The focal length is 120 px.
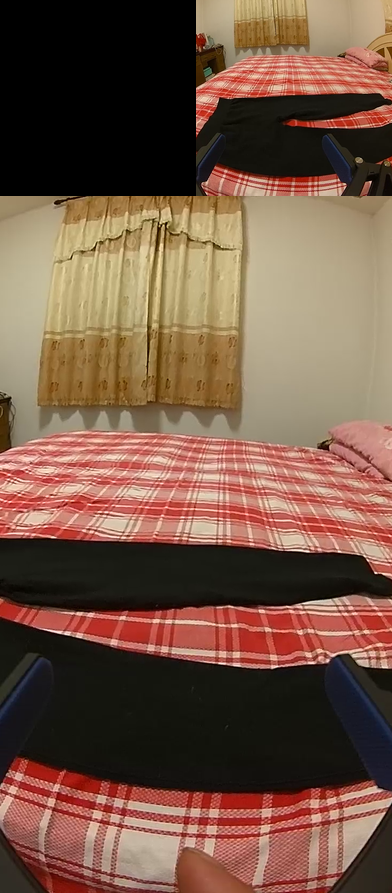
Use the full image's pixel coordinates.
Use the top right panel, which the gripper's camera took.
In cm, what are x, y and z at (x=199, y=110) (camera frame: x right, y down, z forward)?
(-34.7, 4.8, 33.2)

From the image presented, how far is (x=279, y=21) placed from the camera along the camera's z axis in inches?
72.63

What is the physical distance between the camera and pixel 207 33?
1.813m

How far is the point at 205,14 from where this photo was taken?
1.583 metres

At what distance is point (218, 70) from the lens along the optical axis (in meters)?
1.934

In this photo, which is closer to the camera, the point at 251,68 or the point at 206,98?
the point at 206,98

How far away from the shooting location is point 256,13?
5.666 ft

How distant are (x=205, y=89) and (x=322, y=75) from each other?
695 mm

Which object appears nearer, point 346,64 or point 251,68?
point 251,68

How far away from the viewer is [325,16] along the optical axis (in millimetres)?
1847

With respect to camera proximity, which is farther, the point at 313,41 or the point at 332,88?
the point at 313,41

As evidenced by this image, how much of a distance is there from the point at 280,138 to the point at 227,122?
0.169 metres

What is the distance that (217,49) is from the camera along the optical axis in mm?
1786

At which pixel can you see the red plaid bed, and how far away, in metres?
(291, 71), 0.794 metres

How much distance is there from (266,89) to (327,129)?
1.102ft

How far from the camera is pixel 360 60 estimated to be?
117.9 cm

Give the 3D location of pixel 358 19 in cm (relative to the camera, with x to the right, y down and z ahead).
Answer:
(129.7, -144.7, 160.0)

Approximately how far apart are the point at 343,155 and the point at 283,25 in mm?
2283
